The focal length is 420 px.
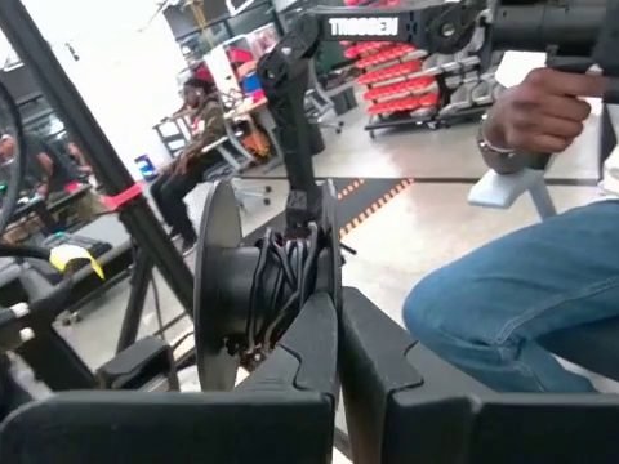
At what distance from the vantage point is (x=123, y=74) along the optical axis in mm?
4814

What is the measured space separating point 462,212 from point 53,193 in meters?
3.042

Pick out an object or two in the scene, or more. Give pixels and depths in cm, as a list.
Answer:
- black reel [258, 290]: 12.4 cm

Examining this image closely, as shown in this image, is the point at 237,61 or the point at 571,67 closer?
the point at 571,67

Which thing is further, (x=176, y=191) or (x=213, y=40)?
(x=213, y=40)

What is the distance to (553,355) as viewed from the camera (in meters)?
0.745

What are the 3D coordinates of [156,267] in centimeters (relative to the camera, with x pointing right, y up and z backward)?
(-23.4, -5.4, -63.3)

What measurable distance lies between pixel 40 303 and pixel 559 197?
2144 mm

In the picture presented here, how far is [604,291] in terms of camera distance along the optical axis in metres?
0.680

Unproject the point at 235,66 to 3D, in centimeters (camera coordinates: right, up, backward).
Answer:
(-86.8, 193.2, -486.4)

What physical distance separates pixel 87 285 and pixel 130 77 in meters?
4.631

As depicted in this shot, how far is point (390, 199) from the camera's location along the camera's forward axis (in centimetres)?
282.2

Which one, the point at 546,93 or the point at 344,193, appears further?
the point at 344,193

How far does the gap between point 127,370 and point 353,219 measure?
2586 millimetres

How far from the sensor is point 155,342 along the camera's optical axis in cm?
22.1

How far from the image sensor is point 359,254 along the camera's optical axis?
2353mm

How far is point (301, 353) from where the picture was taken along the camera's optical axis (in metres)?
0.068

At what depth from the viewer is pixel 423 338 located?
708 mm
